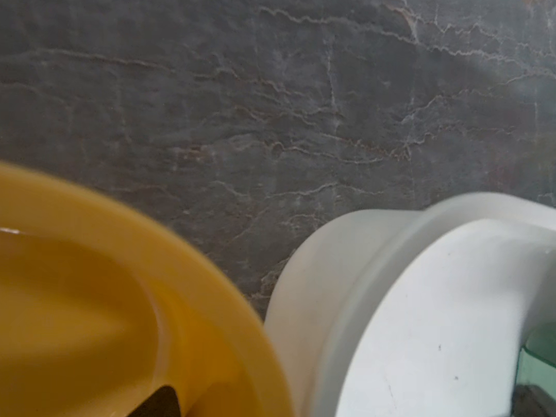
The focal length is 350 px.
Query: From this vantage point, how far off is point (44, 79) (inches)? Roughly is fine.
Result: Approximately 4 in.
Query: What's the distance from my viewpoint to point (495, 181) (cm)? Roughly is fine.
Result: Close to 17 cm.
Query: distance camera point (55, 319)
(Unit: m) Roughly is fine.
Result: Its depth is about 0.10 m.
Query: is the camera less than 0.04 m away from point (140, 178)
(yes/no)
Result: no
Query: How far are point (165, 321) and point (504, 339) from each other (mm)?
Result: Estimated: 184 mm.
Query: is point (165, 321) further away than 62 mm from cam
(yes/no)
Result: yes
